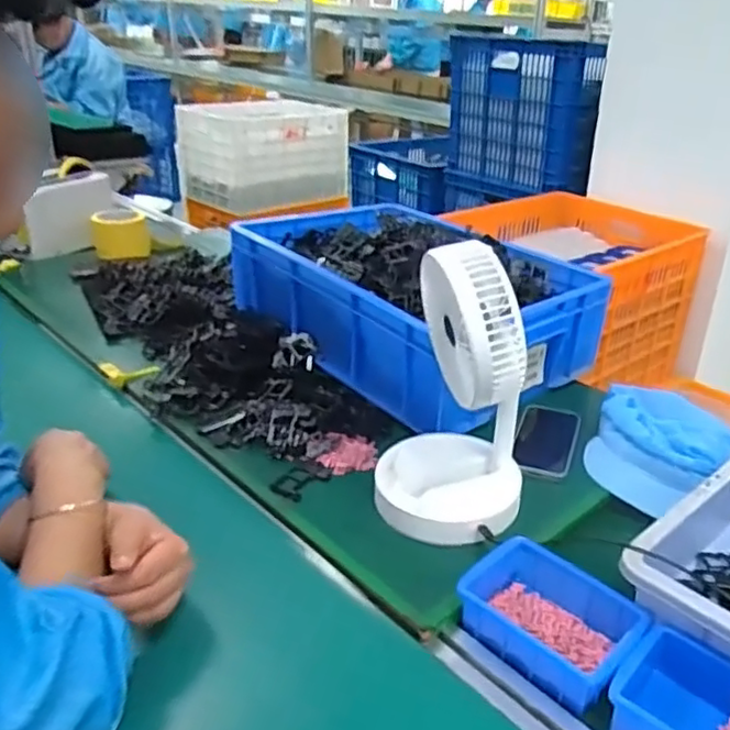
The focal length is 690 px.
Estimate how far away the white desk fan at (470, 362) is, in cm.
71.6
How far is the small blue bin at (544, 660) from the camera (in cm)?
63.1
